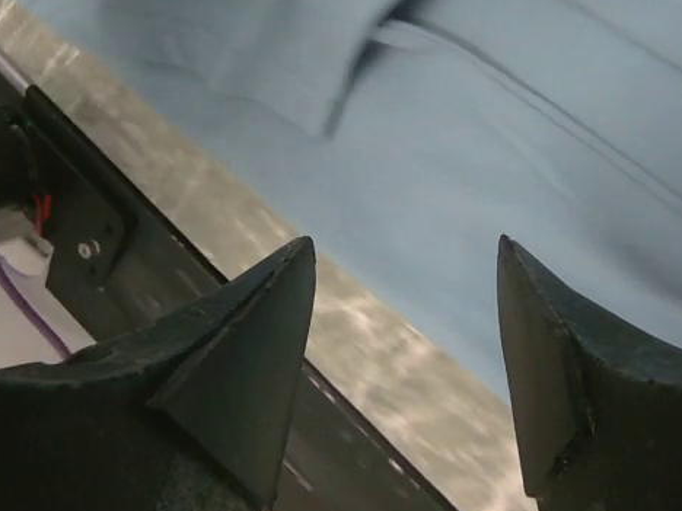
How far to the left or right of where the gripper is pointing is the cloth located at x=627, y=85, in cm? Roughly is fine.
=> Right 8 centimetres
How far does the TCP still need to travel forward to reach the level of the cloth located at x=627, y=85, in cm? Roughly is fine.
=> 8 centimetres
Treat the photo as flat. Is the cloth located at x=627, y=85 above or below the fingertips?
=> Above
